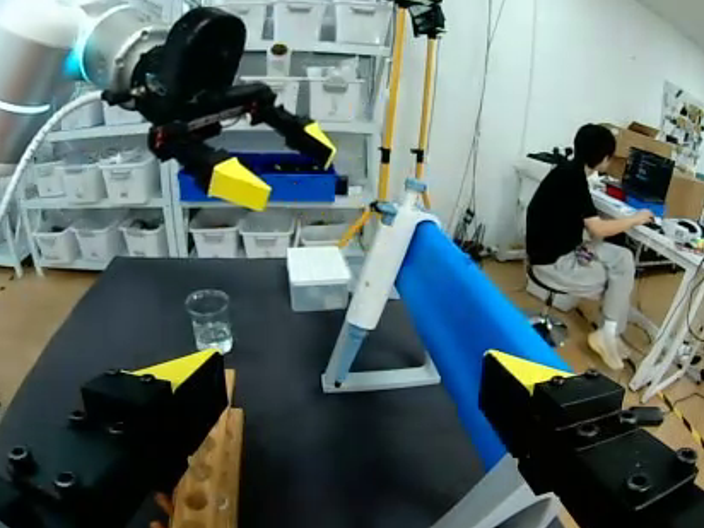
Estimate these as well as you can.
Is the distance from the camera to point column 205, row 240 greater than the distance to the pipette at column 375, row 277?
[1] Yes
[2] No
[1] Yes
Tell me how far into the scene point column 404, row 55 sits, measured from the camera.
[1] 1.41 metres
[2] 2.05 metres
[2] 2.05 metres
Point column 282, row 224 — depth?
[1] 4.50 metres
[2] 1.52 metres
[3] 2.18 metres
[4] 3.13 metres
[3] 2.18 metres
Point column 660, row 233 is it farther from camera than point column 446, row 110?
[1] Yes
[2] No
[2] No
How far away from the viewer does point column 258, row 352 sit?
[1] 0.53 metres
[2] 0.97 metres
[1] 0.53 metres
Camera distance of point column 639, row 176?
[1] 1.00 metres
[2] 1.51 metres
[2] 1.51 metres
